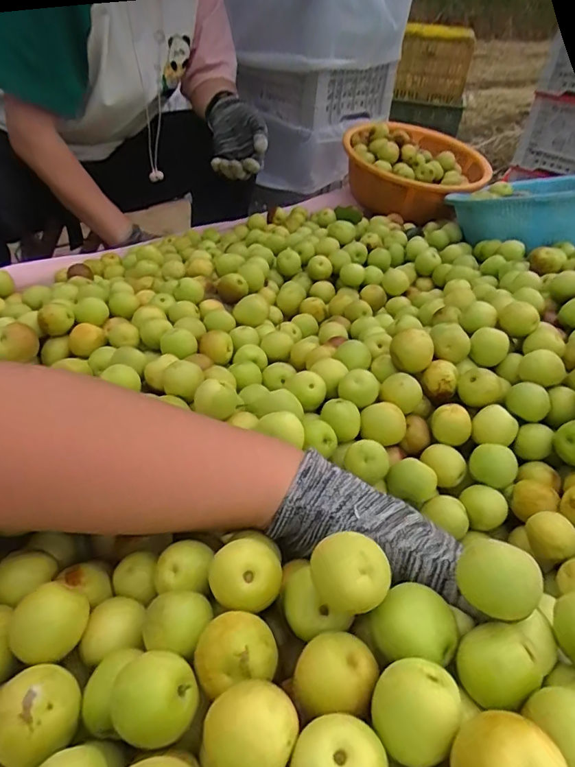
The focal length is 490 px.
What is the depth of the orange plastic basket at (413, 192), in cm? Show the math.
Opposite edges: (343, 144), (492, 178)
Actual span ≈ 26.4 cm
Apparent span = sqrt((492 - 343)^2 + (178 - 144)^2) = 153 px
Distance from the camera = focal length * actual span / apparent span = 490 * 26.4 / 153 = 84.5 cm
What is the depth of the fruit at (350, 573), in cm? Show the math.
Opposite edges: (351, 531), (351, 615)
Actual span ≈ 3.4 cm
Apparent span = 615 - 531 = 84 px
Distance from the camera = focal length * actual span / apparent span = 490 * 3.4 / 84 = 19.8 cm
